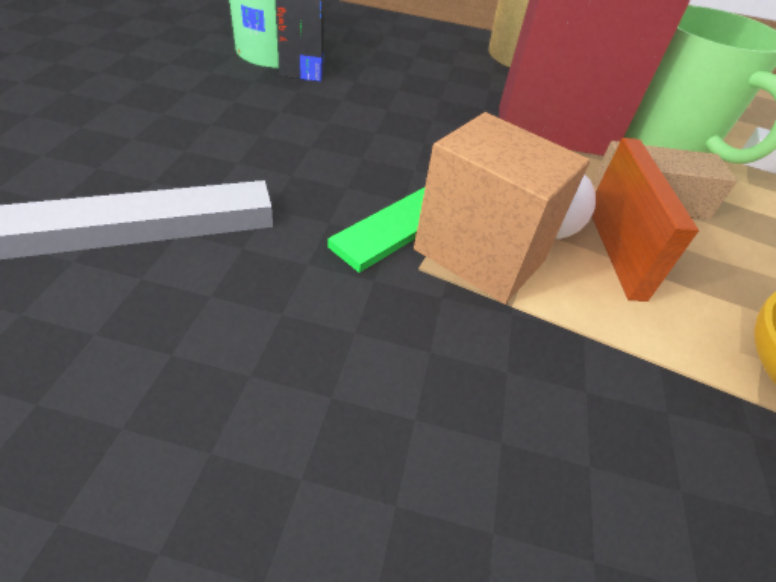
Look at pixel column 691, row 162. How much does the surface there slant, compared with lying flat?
0 deg
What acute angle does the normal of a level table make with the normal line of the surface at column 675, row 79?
88 deg
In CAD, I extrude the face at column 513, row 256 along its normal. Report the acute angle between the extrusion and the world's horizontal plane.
0 deg
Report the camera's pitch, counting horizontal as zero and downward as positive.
47 deg
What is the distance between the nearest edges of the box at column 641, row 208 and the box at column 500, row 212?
41 mm
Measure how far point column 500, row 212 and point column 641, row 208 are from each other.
89 mm
